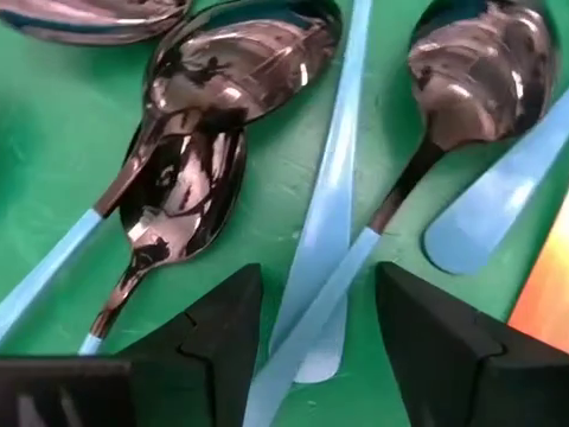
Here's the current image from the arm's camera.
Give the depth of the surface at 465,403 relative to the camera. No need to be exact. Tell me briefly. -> It's about 0.07 metres away.
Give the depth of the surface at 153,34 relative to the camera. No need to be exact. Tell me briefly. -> It's about 0.11 metres away.
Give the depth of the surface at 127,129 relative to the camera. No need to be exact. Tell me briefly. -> It's about 0.12 metres away.
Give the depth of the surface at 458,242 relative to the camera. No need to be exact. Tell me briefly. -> It's about 0.11 metres away.
